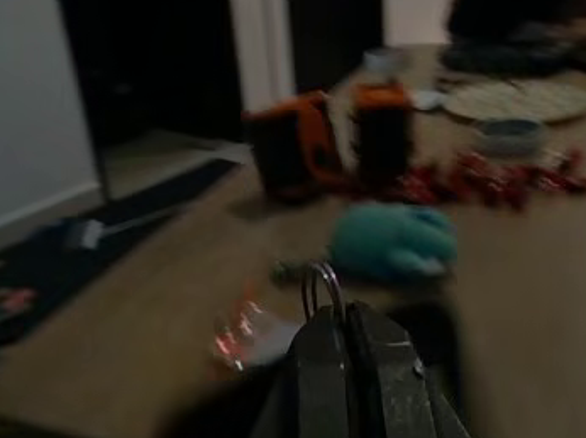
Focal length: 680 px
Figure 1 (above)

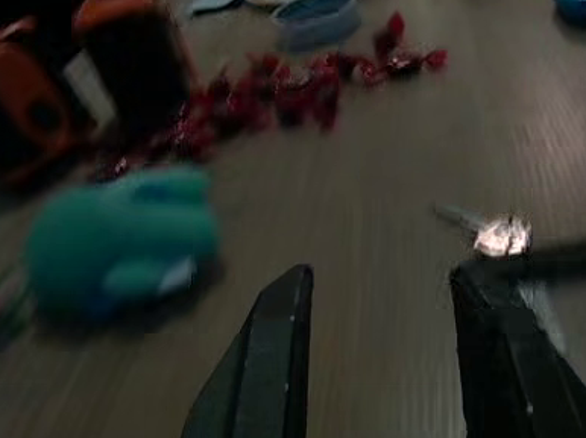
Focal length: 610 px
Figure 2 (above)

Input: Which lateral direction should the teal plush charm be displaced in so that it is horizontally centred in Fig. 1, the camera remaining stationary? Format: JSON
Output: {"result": "left"}
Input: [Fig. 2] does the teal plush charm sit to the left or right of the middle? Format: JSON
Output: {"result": "left"}
